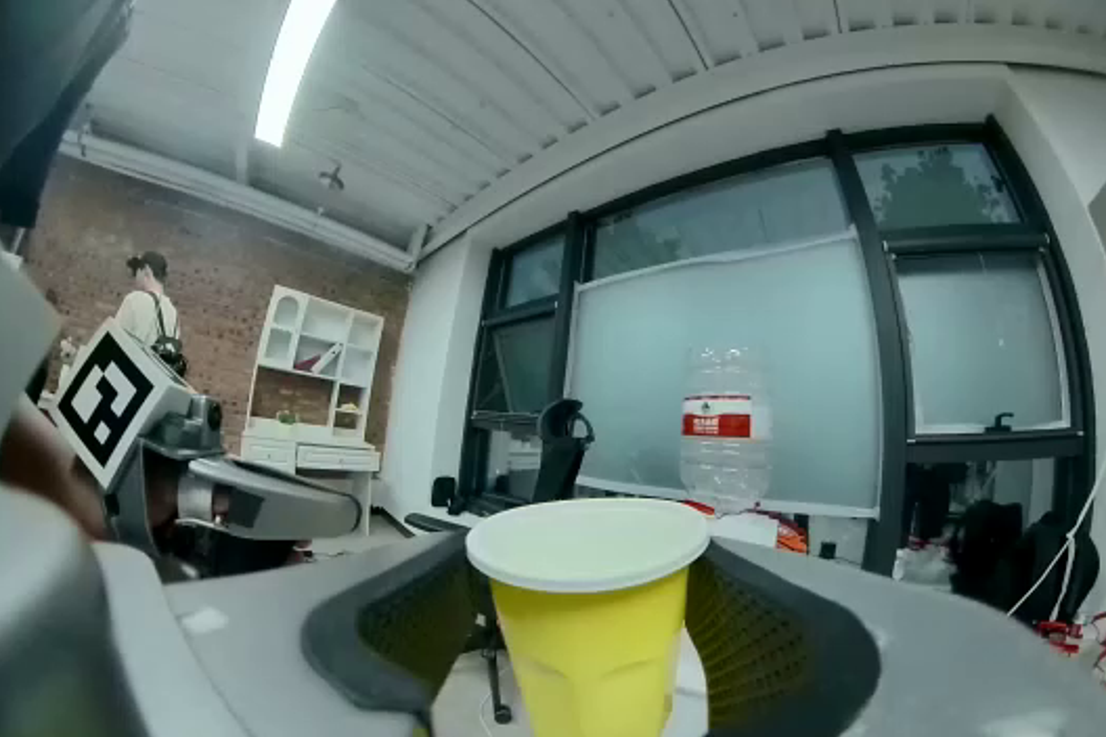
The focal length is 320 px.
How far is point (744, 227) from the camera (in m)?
1.40
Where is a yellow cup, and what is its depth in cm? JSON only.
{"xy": [572, 641], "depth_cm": 6.8}
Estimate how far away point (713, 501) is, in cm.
71.0
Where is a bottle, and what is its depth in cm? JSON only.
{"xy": [727, 411], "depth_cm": 69.4}
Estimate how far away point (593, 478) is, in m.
1.69
